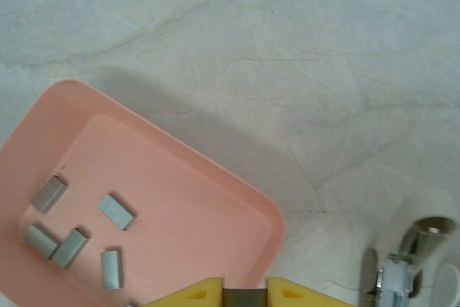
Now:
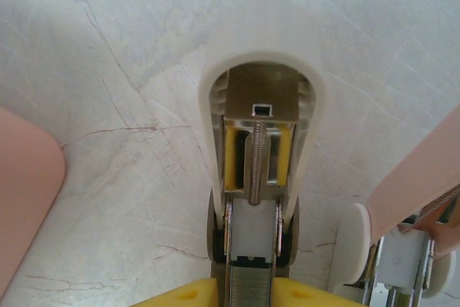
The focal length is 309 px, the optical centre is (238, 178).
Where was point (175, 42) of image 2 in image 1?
[337, 164]
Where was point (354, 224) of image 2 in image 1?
[449, 276]
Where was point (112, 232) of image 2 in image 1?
[297, 270]
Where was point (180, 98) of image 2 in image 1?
[340, 196]
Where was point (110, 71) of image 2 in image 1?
[299, 178]
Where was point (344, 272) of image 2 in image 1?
[442, 303]
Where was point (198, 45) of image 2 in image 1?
[351, 167]
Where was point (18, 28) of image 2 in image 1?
[248, 151]
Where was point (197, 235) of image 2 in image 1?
[348, 276]
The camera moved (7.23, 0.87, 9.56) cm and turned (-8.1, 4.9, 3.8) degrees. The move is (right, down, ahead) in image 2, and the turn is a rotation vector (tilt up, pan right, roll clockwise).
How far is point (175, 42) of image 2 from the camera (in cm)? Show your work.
Match in image 1: (337, 164)
Lens distortion: small
With the camera's turn undone = (337, 164) rotated by (8.1, -4.9, -3.8) degrees = (307, 115)
Disparity in x = 307 − 175 = 132 px
Pixels from centre = 307 − 238 = 69 px
Depth = (focal length × move right − pixels from centre × move ahead) / disparity = (309 × 7.23 − 69 × 9.56) / 132 = (2234.07 − 659.64) / 132 = 1574.43 / 132 = 11.9 cm
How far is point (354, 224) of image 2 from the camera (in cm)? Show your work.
Match in image 1: (449, 276)
Lens distortion: small
With the camera's turn undone = (449, 276) rotated by (8.1, -4.9, -3.8) degrees = (411, 214)
Disparity in x = 411 − 354 = 57 px
Pixels from centre = 411 − 238 = 173 px
Depth = (focal length × move right − pixels from centre × move ahead) / disparity = (309 × 7.23 − 173 × 9.56) / 57 = (2234.07 − 1653.88) / 57 = 580.19 / 57 = 10.2 cm
